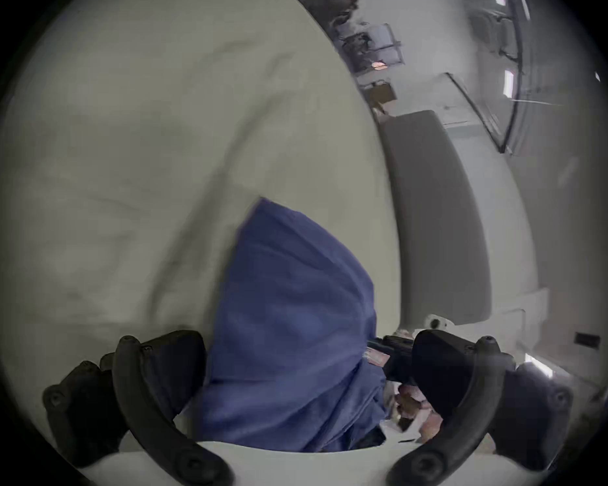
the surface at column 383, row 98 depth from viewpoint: 151.1 inches
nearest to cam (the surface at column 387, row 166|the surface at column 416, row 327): The surface at column 416, row 327
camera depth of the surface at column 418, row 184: 35.8 inches
